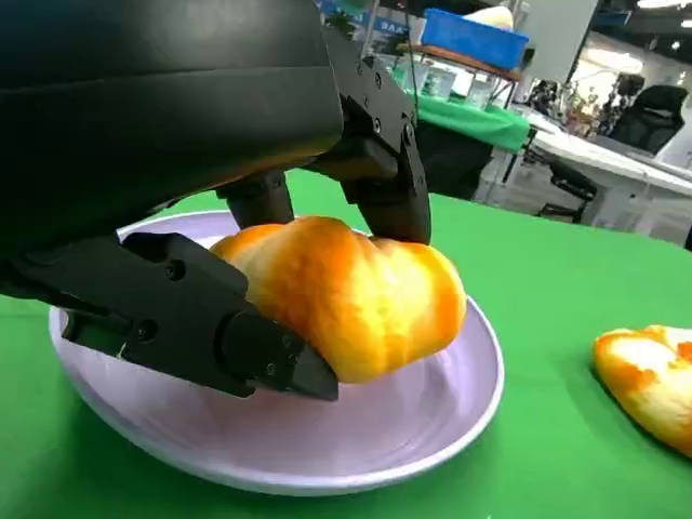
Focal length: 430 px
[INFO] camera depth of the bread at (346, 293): 123 mm
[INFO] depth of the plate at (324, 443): 156 mm
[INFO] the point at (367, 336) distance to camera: 123 mm
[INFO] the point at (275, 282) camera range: 126 mm
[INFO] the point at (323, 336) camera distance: 121 mm
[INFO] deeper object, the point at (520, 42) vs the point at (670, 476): The point at (520, 42)
